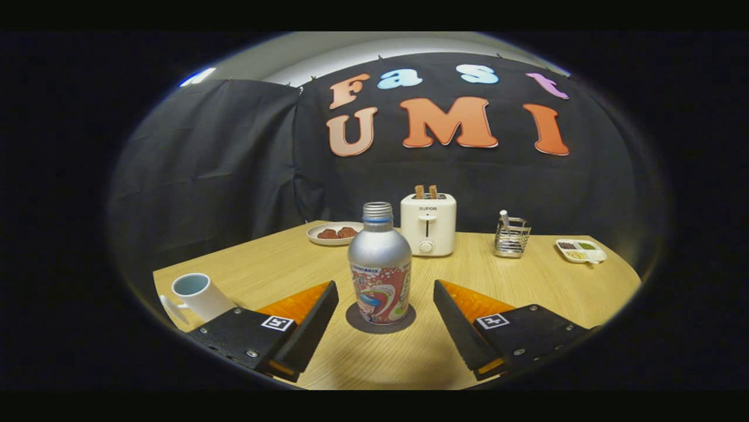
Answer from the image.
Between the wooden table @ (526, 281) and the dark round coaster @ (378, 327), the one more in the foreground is the dark round coaster.
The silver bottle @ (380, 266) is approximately 3 inches in width.
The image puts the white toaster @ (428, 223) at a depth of 17 inches.
